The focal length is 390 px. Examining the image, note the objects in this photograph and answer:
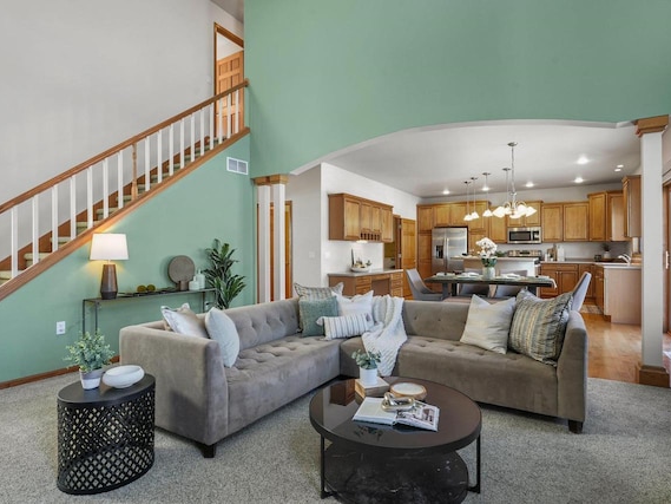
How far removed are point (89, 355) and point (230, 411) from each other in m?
0.87

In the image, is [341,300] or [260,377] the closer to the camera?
[260,377]

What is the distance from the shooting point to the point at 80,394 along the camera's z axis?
6.95 ft

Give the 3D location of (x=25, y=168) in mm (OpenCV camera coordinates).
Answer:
(-3707, -1001, 4709)

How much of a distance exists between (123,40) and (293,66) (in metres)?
2.46

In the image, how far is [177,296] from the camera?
5.16m

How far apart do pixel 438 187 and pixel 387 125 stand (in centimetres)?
497

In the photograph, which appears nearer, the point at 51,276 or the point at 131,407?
the point at 131,407

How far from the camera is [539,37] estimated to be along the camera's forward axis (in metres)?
3.98

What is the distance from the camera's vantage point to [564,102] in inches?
154

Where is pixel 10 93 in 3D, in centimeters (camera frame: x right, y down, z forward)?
(-377, -183, 456)

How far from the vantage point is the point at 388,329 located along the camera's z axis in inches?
145

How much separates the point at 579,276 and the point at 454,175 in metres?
3.66

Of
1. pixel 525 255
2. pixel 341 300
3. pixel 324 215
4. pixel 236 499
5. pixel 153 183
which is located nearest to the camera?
pixel 236 499

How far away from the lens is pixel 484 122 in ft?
14.0

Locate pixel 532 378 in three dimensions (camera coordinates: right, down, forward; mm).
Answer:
(1393, 892, 2767)

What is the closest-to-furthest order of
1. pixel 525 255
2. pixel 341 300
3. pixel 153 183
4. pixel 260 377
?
pixel 260 377
pixel 341 300
pixel 153 183
pixel 525 255

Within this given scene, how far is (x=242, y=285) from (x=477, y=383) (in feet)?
11.9

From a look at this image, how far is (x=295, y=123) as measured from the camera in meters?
5.62

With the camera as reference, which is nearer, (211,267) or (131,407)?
(131,407)

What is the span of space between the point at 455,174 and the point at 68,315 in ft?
22.6

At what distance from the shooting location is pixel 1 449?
2481 mm

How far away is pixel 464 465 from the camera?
7.10 feet
